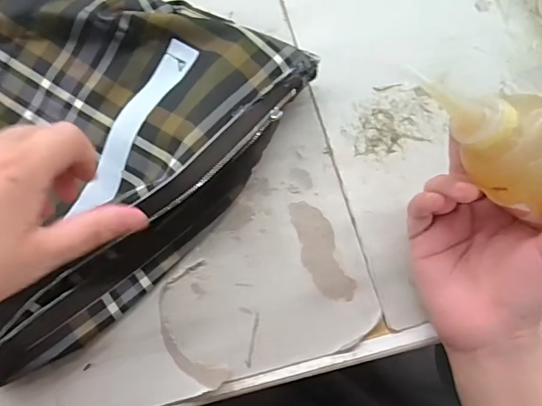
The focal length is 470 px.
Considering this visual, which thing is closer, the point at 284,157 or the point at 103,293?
the point at 103,293

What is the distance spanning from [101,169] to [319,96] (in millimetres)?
179

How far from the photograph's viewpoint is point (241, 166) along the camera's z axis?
339 millimetres

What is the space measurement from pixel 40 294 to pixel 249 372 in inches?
5.92

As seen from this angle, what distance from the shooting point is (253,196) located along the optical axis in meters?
0.353

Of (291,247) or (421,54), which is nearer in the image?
(291,247)

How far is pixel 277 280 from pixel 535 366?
16.7 centimetres

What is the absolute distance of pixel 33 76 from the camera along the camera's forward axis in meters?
0.336

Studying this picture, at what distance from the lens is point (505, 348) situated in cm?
30.7

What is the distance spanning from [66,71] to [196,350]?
0.744 ft

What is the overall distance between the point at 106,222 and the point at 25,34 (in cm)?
19.6

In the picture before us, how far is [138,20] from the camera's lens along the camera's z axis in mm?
329

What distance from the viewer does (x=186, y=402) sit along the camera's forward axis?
315 mm

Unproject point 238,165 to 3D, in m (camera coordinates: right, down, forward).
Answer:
(-0.025, -0.028, 0.339)

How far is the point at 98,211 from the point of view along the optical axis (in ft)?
0.762

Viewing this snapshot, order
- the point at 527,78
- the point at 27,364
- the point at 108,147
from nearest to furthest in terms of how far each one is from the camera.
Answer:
the point at 27,364 → the point at 108,147 → the point at 527,78

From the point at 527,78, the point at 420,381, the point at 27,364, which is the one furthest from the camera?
the point at 420,381

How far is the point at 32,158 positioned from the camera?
21.6 cm

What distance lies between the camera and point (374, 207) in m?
0.357

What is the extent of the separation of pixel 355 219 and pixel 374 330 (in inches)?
3.08

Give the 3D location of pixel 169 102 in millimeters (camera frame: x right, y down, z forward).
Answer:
(-72, -71, 323)

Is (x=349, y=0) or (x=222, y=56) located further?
(x=349, y=0)

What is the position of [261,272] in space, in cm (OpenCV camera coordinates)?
(-0.8, 4.9, 34.0)
